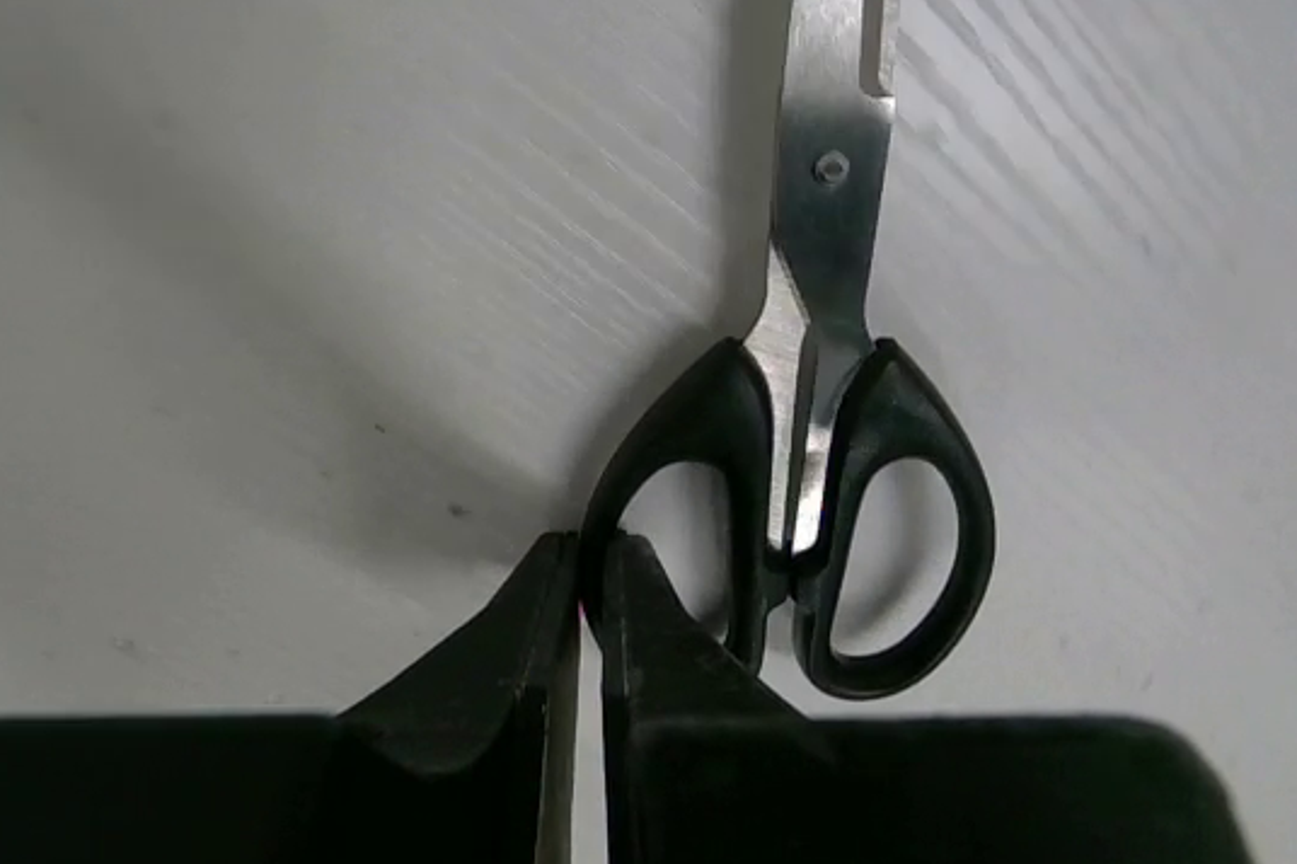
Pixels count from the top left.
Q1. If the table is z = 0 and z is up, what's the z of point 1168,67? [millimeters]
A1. 0

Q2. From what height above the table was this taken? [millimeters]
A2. 131

